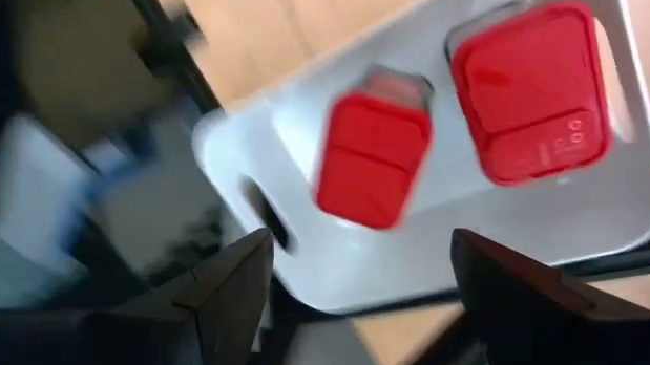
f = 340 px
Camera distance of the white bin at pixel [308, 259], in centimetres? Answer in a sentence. The range from the camera to the white bin at pixel [308, 259] is 23.4 cm.
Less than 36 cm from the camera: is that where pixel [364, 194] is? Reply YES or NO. YES
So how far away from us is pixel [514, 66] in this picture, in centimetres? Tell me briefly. From the lens, pixel [514, 66] is about 12.4 cm away.
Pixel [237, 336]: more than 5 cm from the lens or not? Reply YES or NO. YES
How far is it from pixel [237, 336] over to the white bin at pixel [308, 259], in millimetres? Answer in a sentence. The segment joining pixel [237, 336] and the white bin at pixel [308, 259] has a length of 158 mm.
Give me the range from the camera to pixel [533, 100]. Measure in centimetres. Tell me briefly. In camera coordinates, pixel [533, 100] has a depth of 12.7 cm.
